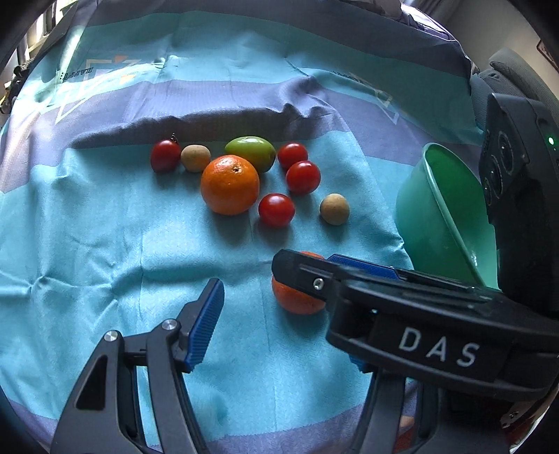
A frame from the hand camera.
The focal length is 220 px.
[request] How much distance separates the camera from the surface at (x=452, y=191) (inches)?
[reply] 8.9 in
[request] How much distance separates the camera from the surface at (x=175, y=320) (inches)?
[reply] 3.0 in
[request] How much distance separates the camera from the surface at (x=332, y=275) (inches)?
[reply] 3.3 in
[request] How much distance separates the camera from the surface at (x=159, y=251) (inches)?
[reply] 5.3 in
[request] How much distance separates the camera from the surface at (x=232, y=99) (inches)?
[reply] 9.0 in
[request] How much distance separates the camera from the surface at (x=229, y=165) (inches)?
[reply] 5.6 in
